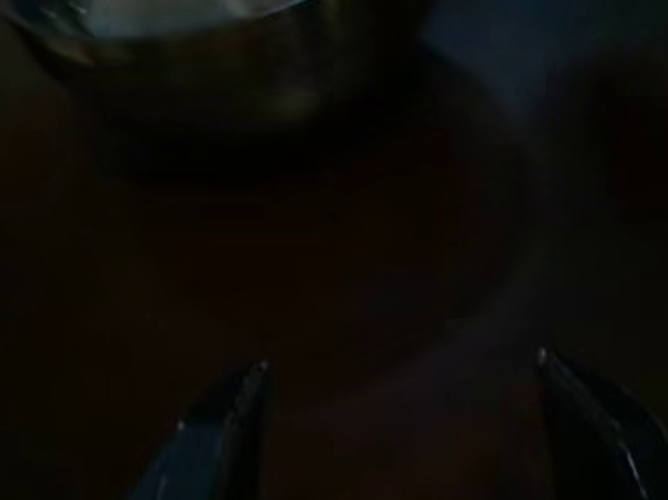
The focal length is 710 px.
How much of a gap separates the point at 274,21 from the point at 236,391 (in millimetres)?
139

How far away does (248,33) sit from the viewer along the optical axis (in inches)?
8.12

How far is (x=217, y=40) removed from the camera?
0.681 ft

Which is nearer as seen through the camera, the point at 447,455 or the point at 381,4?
the point at 447,455

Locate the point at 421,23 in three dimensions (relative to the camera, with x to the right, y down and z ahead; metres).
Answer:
(0.030, -0.079, 0.250)

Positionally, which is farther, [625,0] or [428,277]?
[625,0]

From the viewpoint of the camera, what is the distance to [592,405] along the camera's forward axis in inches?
3.43

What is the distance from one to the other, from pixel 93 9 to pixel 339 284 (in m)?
0.162

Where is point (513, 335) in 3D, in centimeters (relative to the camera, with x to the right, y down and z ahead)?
(4.8, 2.3, 18.8)

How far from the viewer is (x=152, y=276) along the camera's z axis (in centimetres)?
23.5

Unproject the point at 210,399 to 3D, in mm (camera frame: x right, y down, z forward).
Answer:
(-16, 20, 93)

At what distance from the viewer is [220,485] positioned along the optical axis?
77mm

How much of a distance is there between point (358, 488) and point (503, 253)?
8.2cm

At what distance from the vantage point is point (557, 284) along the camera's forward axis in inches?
7.72

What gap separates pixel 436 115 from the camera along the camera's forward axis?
0.848ft

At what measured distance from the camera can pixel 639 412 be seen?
86 millimetres

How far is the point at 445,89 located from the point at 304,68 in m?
0.067

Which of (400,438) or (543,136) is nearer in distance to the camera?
(400,438)

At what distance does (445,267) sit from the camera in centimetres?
21.0

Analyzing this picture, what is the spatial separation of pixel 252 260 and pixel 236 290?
0.012 m

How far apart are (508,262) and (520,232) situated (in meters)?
0.012
